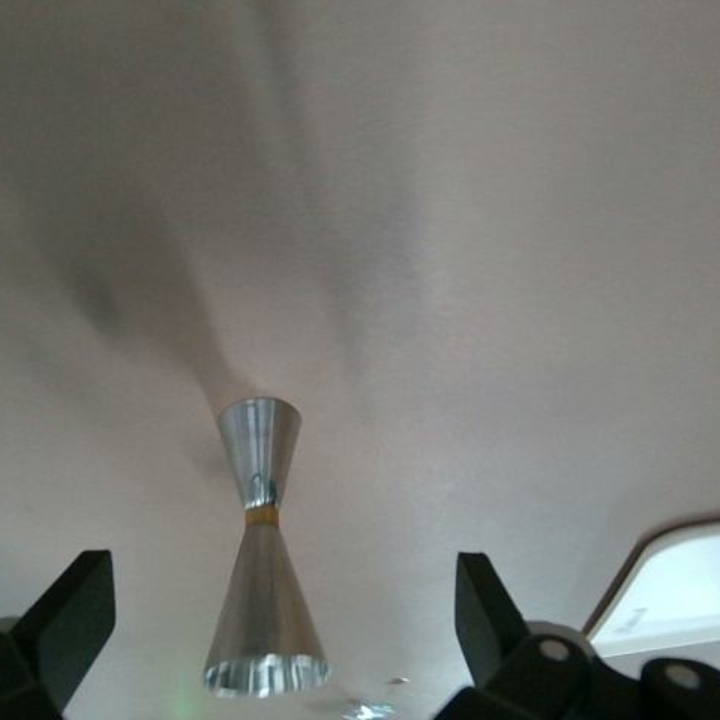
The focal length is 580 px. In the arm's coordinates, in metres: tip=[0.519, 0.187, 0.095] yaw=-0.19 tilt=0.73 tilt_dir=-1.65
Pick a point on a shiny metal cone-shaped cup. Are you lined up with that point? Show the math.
Shiny metal cone-shaped cup: at (264, 651)
Going straight down, the gripper lands at: (267, 328)
Gap right in the picture ≈ -0.010 m
Gap up in the picture ≈ -0.048 m
Picture right, in the arm's axes = (cos(yaw), sin(yaw)) = (cos(-0.19), sin(-0.19)) = (0.982, -0.189)
Picture up, in the arm's axes = (-sin(yaw), cos(yaw)) = (0.189, 0.982)
Move = gap right × picture right + gap up × picture up = -0.010 × (0.982, -0.189) + (-0.048) × (0.189, 0.982) = (-0.019, -0.045) m
Target = tip + move = (0.519, 0.187) + (-0.019, -0.045) = (0.500, 0.142) m
Distance to move = √((-0.019)² + (-0.045)²) = 0.049 m
Lined up (within 0.02 m)? 0.049 ≥ 0.02, so no
